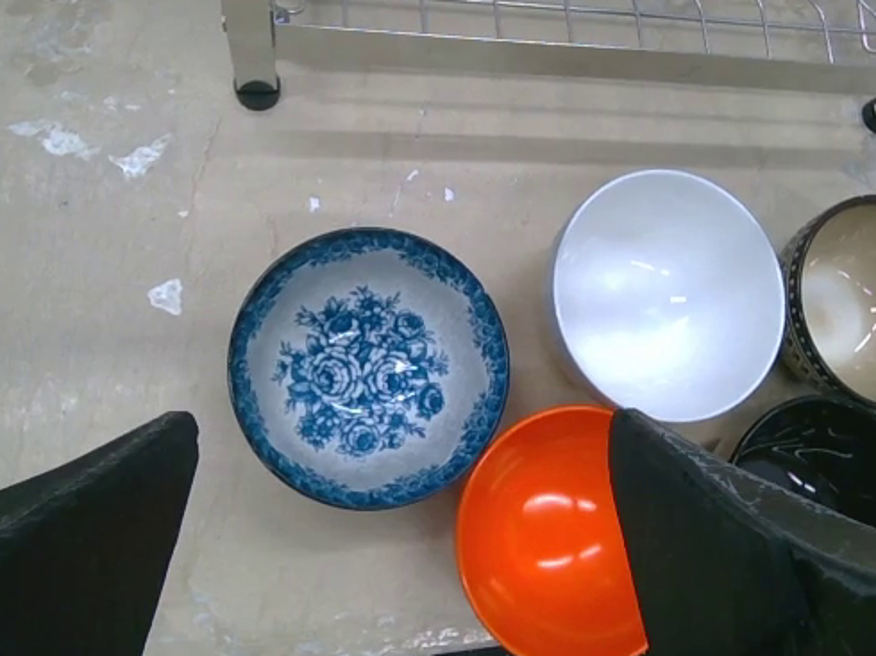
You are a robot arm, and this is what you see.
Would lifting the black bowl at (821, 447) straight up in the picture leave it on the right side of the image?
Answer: yes
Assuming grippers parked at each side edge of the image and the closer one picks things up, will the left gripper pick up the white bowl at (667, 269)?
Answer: no
